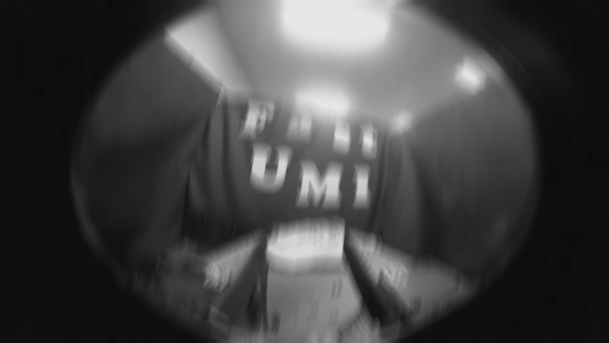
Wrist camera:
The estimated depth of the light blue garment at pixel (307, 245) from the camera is 42 centimetres.
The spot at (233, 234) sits 58 centimetres from the camera.
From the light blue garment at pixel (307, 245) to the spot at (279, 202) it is 76 centimetres.
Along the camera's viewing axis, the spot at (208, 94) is 102 centimetres out.
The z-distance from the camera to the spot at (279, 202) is 115 centimetres.
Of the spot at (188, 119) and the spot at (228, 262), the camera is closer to the spot at (228, 262).
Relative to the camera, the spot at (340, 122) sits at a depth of 141 centimetres.
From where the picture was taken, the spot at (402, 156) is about 116 centimetres away.
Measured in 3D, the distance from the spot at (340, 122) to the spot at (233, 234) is 138 centimetres.
